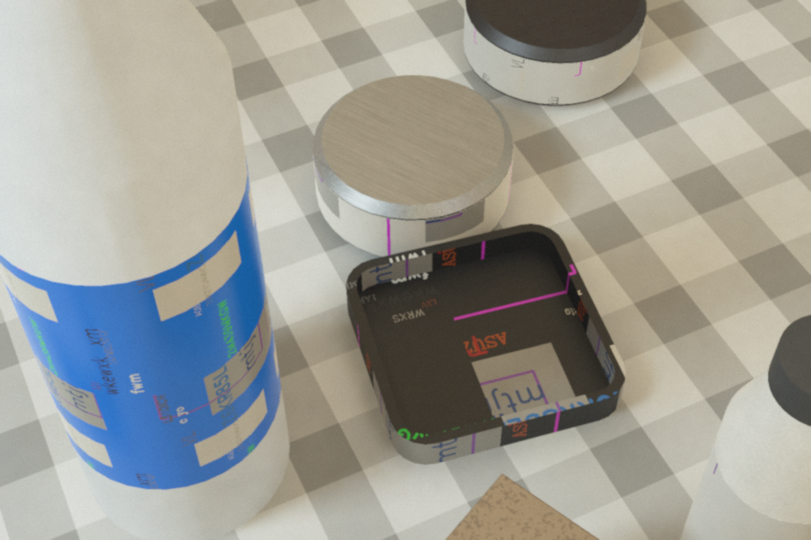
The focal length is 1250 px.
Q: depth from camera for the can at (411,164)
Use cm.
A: 51.6 centimetres
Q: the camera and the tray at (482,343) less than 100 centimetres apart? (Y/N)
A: Y
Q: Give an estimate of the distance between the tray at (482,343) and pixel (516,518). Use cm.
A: 13.4 centimetres
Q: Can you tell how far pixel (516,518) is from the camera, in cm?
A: 37.1 centimetres
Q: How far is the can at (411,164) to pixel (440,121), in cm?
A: 2.8 centimetres
